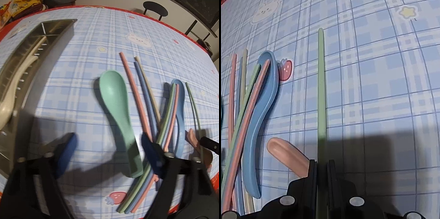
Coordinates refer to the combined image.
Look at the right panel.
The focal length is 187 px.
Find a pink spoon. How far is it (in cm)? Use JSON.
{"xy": [288, 154], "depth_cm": 14.4}
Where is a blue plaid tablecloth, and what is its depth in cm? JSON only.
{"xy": [427, 66], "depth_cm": 11.2}
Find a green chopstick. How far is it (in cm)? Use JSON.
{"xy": [320, 84], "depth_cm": 15.7}
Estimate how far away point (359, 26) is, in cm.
15.2
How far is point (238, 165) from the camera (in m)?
0.19
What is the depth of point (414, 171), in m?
0.10
